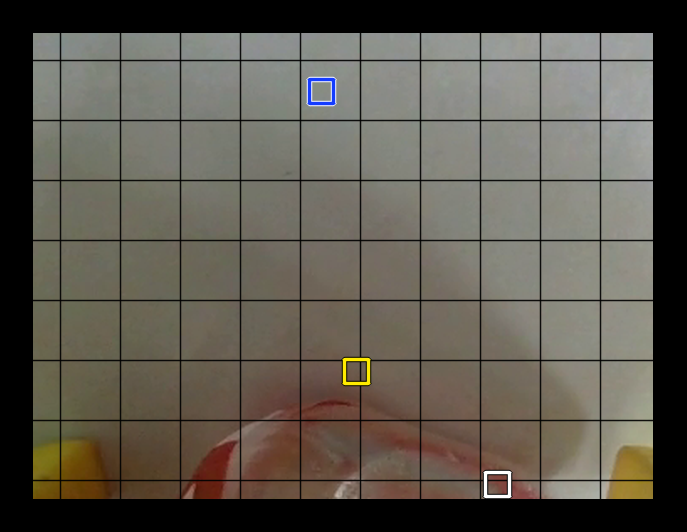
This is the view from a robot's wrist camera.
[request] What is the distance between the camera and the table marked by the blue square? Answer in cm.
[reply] 6.9 centimetres
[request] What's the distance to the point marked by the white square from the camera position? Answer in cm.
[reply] 7.9 centimetres
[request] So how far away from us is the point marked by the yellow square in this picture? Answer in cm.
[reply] 8.7 centimetres
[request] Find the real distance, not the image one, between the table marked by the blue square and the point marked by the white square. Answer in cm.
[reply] 5.0 centimetres
